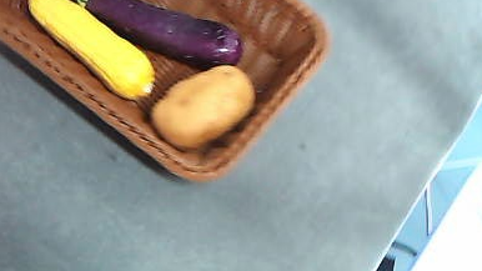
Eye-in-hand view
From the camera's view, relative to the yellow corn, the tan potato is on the right.
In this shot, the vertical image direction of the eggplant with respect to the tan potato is up.
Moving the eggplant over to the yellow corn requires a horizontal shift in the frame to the left.
